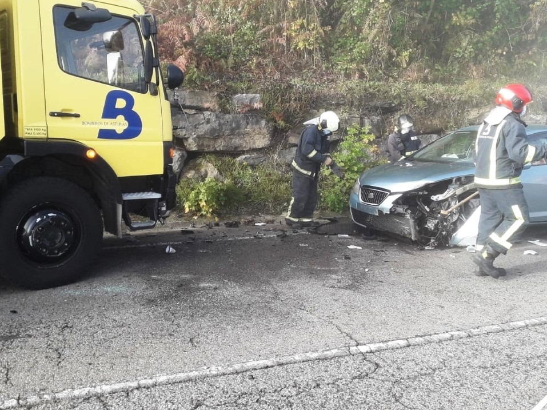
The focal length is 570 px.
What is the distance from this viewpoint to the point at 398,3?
541 inches

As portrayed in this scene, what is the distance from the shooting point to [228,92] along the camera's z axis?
10.3 meters

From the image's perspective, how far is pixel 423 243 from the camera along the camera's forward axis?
7407 millimetres

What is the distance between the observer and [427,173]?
727 cm

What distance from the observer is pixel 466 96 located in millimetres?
12512

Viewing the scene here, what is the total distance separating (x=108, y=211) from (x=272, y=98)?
5457 mm

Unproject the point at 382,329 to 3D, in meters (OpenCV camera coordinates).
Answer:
(0.86, 0.98, 4.48)

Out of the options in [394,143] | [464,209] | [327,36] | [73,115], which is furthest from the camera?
[327,36]

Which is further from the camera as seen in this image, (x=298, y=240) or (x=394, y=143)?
(x=394, y=143)

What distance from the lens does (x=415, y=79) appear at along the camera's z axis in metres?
13.2

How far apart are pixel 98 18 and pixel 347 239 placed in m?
4.36

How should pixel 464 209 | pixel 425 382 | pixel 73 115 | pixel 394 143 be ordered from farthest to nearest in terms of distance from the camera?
pixel 394 143 > pixel 464 209 > pixel 73 115 > pixel 425 382

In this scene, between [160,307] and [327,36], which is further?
[327,36]

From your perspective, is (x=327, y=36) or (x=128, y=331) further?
(x=327, y=36)

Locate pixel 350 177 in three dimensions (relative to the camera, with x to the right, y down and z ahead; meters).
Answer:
(1.31, -0.47, 9.67)

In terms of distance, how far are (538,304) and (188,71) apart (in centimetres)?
719

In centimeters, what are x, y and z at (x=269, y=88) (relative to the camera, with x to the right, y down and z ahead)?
(-8, -215, 1051)

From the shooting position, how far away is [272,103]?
10.4 m

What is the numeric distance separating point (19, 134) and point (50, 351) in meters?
2.14

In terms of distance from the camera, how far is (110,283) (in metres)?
5.49

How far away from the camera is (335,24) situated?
13.9 metres

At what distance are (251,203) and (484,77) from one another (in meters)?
8.32

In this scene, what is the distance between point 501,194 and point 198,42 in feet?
23.9
